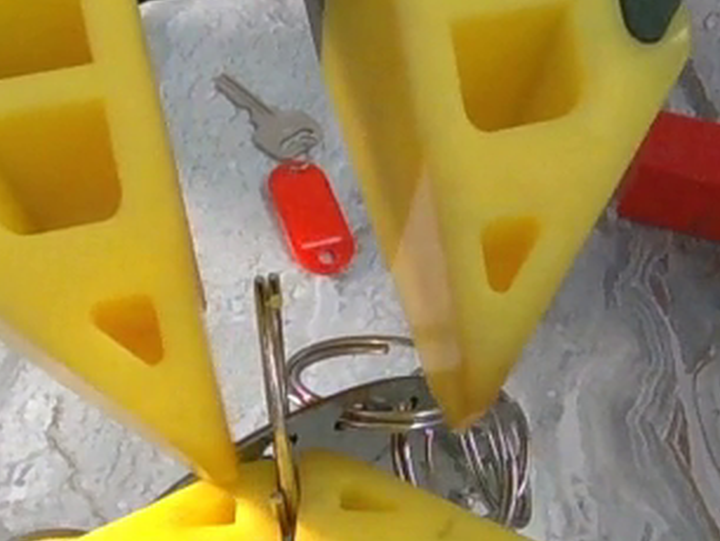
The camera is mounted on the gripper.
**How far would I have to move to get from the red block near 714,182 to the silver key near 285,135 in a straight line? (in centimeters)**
roughly 15.1 centimeters

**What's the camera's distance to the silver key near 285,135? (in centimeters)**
About 35.3 centimeters from the camera.

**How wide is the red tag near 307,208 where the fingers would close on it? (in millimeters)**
It measures about 22 millimeters.

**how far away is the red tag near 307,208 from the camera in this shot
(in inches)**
Somewhere near 12.8 inches.

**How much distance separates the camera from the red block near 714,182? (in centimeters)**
30.3 centimeters, roughly.

